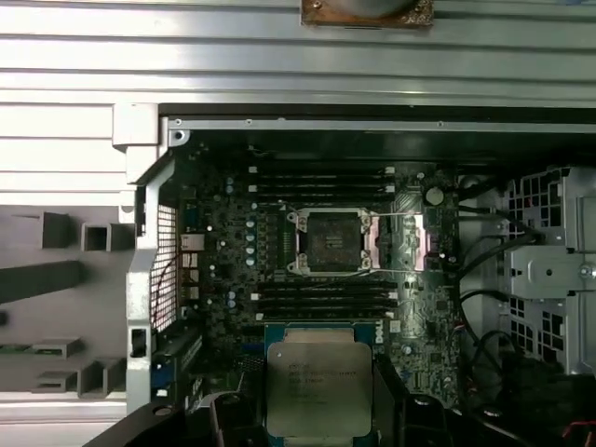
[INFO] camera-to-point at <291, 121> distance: 0.261 m
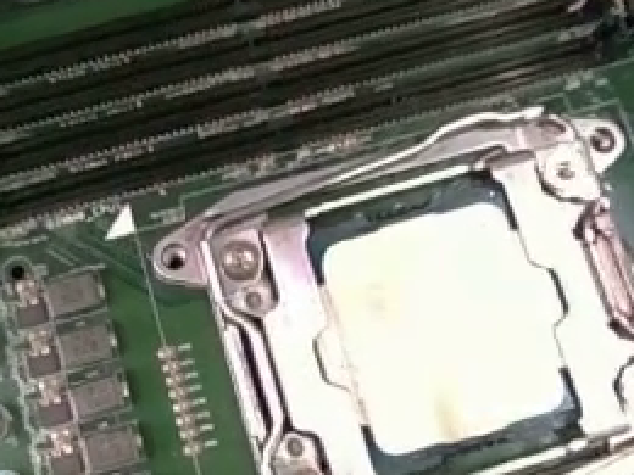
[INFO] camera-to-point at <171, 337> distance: 0.197 m
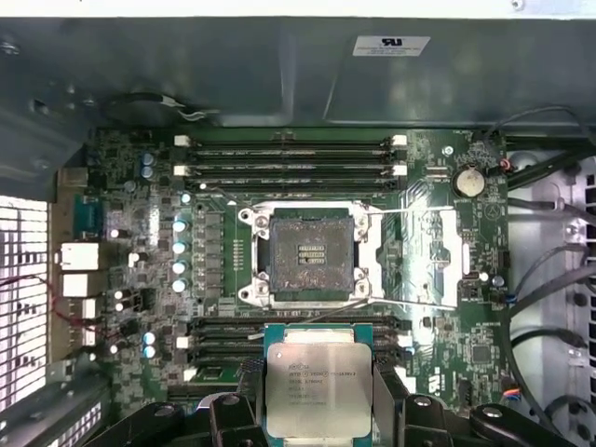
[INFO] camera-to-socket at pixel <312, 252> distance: 0.260 m
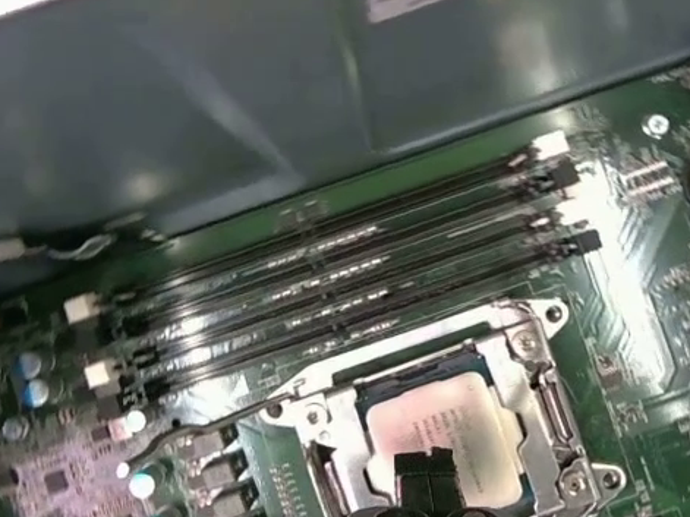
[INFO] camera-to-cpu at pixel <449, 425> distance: 0.177 m
